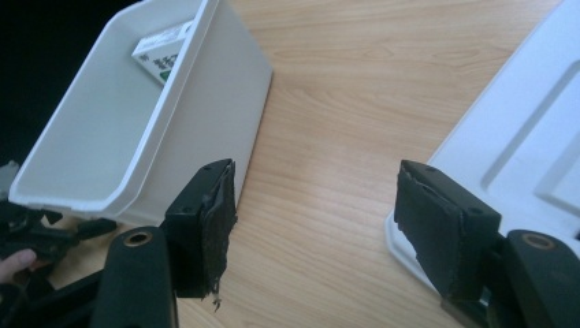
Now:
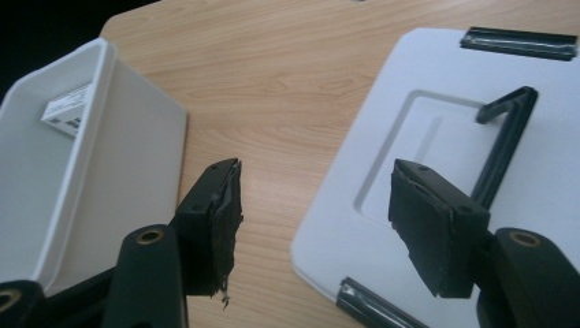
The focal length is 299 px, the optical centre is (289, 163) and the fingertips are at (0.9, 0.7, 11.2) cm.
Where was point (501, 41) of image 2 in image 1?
out of view
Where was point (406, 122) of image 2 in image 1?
[561, 99]
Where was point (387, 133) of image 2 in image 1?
[533, 109]
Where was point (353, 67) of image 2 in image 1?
[480, 37]
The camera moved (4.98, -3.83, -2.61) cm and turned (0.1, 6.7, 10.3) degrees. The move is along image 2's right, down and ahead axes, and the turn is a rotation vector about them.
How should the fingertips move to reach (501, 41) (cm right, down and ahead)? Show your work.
Match in image 1: out of view, so can't triangulate
Estimated depth ≈ 22.1 cm
Right of the camera ≈ 15.9 cm
Down from the camera ≈ -9.2 cm
From the fingertips = (right, down, depth) − fingertips = (15.9, -9.2, 22.1) − (0.9, 0.7, 11.2) = (15.0, -9.9, 10.9) cm
Is that point where the fingertips would close? no
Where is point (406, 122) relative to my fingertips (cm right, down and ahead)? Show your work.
Match in image 1: (561, 99)
Lens distortion: small
Corrected for the turn = (561, 99) rotated by (-0.1, -6.7, -10.3) degrees = (489, 65)
Parallax in x = 489 − 406 = 83 px
Pixels from centre = 489 − 289 = 200 px
Depth = (focal length × move right − pixels from centre × move ahead) / parallax = (299 × 4.98 − 200 × (-2.61)) / 83 = (1489.02 − (-522)) / 83 = 2011.02 / 83 = 24.2 cm
Right of the camera ≈ 9.6 cm
Down from the camera ≈ -3.4 cm
From the fingertips = (right, down, depth) − fingertips = (9.6, -3.4, 24.2) − (0.9, 0.7, 11.2) = (8.7, -4.1, 13.0) cm
Is that point where the fingertips would close? no
